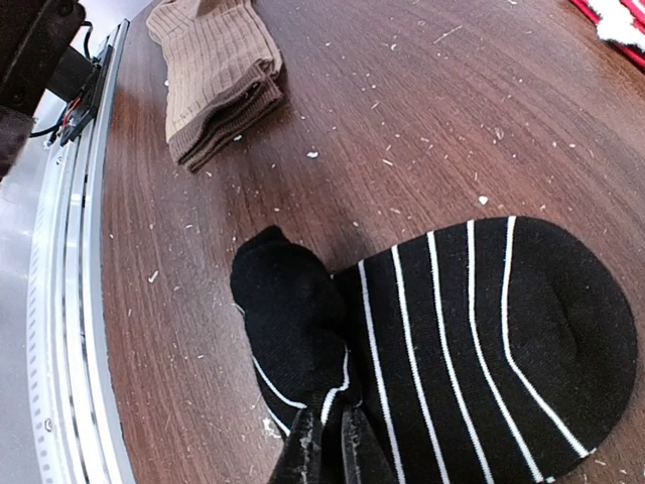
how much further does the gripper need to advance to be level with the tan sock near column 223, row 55 6.6 in
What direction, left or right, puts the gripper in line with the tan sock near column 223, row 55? left
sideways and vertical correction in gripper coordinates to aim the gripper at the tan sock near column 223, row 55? left by 2.8 in, up by 4.7 in
